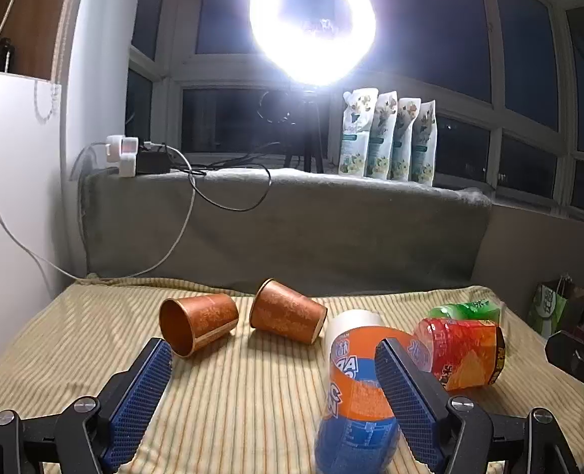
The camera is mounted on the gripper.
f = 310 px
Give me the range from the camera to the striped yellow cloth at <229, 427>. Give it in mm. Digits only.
240

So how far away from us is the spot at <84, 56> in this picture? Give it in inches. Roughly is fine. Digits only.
18

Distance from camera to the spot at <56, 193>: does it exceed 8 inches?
Yes.

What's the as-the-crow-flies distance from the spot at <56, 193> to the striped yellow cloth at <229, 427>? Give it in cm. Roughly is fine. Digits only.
53

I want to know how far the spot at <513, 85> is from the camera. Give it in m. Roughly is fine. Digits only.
1.26

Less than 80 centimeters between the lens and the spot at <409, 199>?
Yes.

